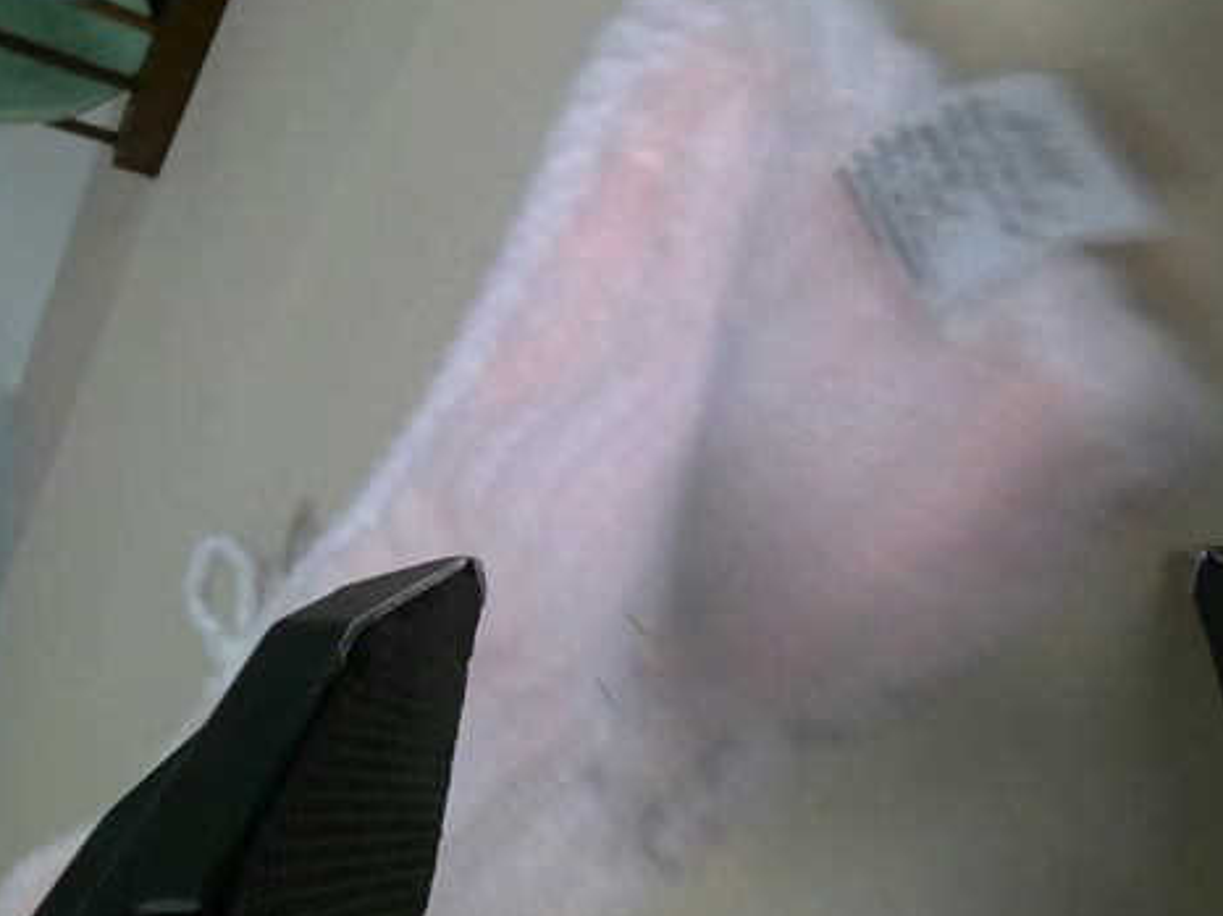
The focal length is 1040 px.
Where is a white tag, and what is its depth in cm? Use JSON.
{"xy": [990, 174], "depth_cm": 10.1}
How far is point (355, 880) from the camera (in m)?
0.069
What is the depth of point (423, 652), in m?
0.087
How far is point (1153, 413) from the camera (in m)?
0.094
